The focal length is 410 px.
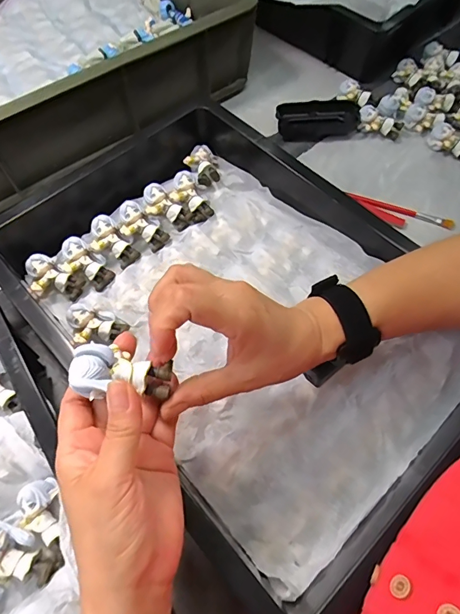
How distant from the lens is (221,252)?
0.467 meters

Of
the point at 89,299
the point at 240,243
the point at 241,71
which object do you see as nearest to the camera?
the point at 89,299

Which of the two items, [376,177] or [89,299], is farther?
[376,177]

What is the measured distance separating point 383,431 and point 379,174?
0.351 meters

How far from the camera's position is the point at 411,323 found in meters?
0.308

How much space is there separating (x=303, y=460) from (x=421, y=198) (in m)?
0.365

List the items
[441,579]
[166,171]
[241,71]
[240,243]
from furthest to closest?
[241,71]
[166,171]
[240,243]
[441,579]

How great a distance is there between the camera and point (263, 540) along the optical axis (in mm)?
326

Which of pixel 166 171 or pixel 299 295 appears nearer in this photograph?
pixel 299 295

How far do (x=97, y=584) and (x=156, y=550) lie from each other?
0.103 feet

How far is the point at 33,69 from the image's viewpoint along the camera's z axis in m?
0.598

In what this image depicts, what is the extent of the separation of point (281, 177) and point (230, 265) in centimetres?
13.2

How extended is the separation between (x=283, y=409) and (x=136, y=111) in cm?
42.6

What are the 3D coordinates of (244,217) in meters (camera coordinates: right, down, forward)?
(0.017, -0.107, 0.488)

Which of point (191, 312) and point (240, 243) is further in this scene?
point (240, 243)

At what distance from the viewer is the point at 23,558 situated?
1.014ft

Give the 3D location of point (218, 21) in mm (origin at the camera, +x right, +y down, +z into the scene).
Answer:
(-15, -354, 508)

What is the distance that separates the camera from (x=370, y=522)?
33.1 centimetres

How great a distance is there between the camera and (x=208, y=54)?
1.767ft

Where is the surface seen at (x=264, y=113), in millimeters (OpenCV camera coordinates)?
(49, -277, 588)

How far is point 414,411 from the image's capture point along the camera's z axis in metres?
0.374

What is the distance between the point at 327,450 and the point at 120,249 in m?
0.293

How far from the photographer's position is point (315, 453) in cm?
35.5
